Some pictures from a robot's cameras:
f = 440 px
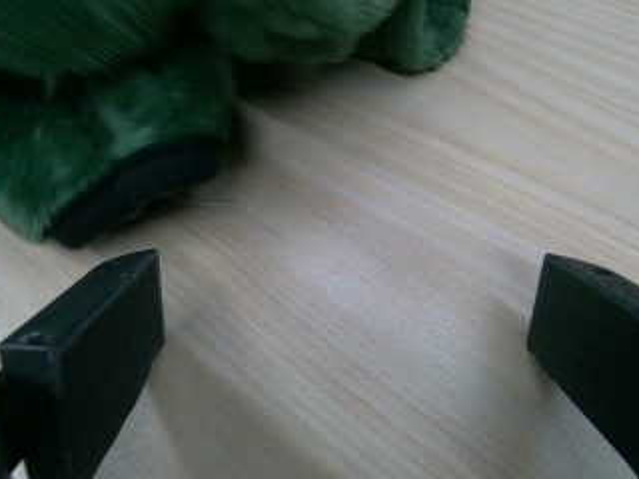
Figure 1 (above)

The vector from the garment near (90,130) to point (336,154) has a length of 0.06 meters.
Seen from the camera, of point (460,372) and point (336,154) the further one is point (336,154).
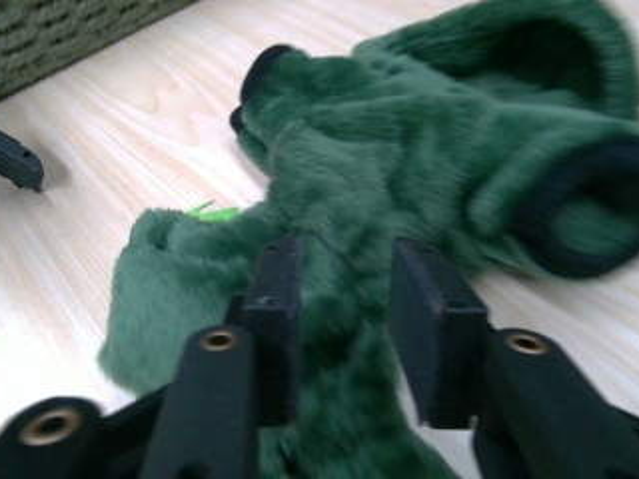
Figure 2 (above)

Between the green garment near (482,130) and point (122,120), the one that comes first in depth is the green garment near (482,130).
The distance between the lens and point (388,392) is 0.10 meters.
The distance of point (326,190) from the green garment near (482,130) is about 0.05 meters.
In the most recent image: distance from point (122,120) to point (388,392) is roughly 0.22 meters
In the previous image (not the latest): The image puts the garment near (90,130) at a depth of 0.09 meters.
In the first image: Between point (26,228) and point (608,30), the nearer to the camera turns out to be point (26,228).
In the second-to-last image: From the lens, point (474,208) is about 0.12 meters away.
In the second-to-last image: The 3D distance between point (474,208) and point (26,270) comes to 0.12 meters.
